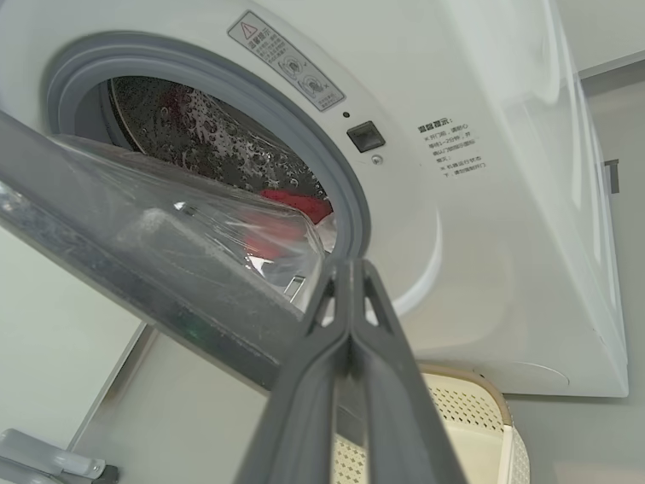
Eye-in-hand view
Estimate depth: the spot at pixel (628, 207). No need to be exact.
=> The spot at pixel (628, 207) has a depth from the camera of 63 cm.
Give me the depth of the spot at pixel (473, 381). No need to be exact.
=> The depth of the spot at pixel (473, 381) is 45 cm.
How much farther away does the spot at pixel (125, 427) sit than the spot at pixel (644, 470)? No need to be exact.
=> The spot at pixel (125, 427) is more remote from the camera than the spot at pixel (644, 470) by 67 cm.
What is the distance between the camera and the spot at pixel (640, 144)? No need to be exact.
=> Seen from the camera, the spot at pixel (640, 144) lies at a depth of 70 cm.
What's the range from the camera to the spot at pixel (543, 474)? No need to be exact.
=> The camera sees the spot at pixel (543, 474) at a depth of 46 cm.
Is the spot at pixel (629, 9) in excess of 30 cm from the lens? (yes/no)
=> Yes.
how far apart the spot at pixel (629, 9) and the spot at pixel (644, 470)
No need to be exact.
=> The distance from the spot at pixel (629, 9) to the spot at pixel (644, 470) is 67 cm.
